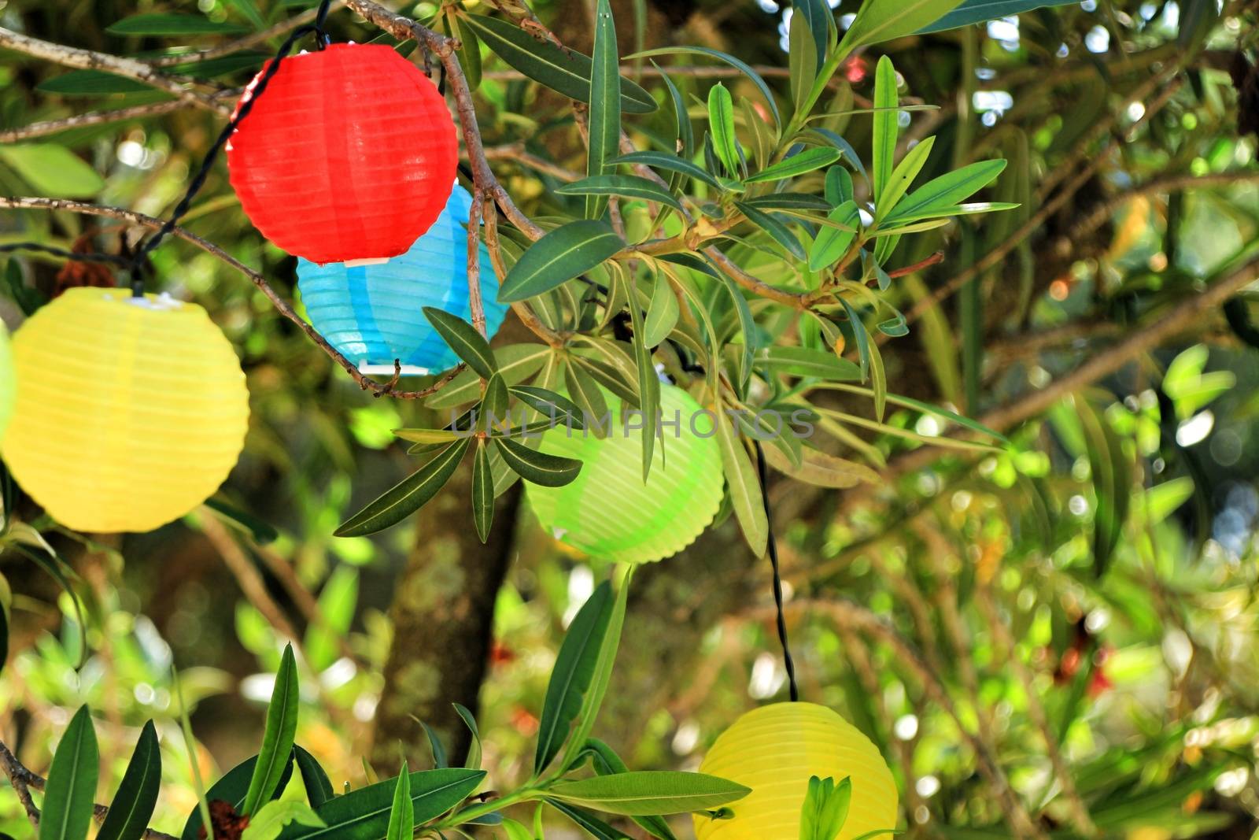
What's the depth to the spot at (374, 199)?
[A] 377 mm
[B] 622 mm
B
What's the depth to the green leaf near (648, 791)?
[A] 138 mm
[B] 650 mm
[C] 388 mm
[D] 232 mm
B
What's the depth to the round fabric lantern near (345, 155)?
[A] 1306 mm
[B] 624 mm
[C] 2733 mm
B
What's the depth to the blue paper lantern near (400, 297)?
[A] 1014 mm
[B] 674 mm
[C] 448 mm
B
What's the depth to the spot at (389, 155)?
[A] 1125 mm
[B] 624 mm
B
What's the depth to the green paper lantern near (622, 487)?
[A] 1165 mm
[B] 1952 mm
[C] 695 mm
C
